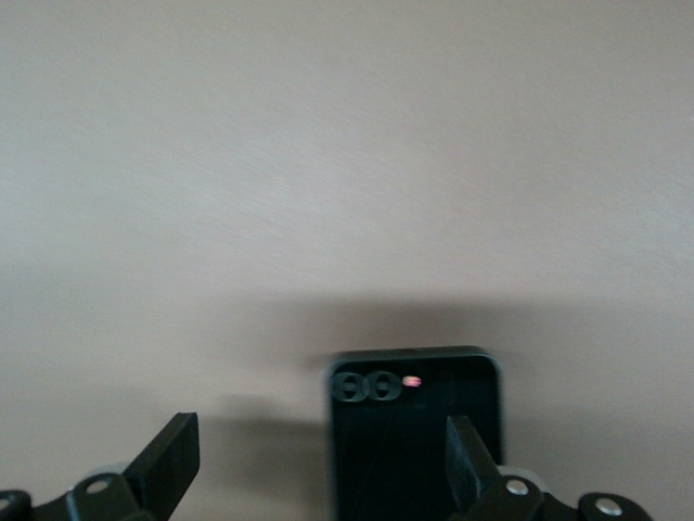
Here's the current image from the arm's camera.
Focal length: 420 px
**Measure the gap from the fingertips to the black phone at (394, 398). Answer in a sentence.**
The straight-line distance between the gripper tips and the black phone at (394, 398) is 0.030 m.

